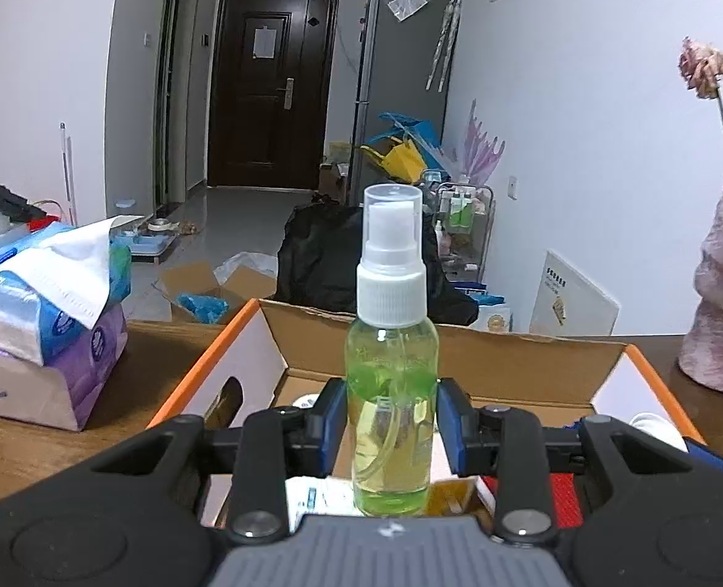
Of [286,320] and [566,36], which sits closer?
[286,320]

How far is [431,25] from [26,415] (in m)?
2.895

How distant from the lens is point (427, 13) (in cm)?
245.5

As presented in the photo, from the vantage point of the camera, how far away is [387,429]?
13.5 cm

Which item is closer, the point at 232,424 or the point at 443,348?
the point at 232,424

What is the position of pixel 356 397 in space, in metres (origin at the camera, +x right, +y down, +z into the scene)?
(-0.002, 0.031, 0.136)

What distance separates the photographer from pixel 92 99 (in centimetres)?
205.8

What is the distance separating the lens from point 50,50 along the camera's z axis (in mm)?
1889

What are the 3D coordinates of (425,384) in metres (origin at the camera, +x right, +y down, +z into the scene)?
(0.018, 0.027, 0.133)

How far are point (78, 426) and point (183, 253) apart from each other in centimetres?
257.7

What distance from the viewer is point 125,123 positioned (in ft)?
8.002

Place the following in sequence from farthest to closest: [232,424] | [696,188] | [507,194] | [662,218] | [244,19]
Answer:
[244,19], [507,194], [662,218], [696,188], [232,424]

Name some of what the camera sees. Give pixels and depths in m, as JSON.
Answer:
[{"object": "open orange cardboard box", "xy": [525, 364], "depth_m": 0.371}, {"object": "green spray bottle", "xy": [392, 358], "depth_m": 0.128}]

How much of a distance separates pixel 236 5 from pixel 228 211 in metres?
2.098

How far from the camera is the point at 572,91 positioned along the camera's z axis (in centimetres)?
124.2

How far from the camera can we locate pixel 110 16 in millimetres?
1891

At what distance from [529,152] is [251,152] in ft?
11.084

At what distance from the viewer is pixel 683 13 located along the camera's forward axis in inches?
27.52
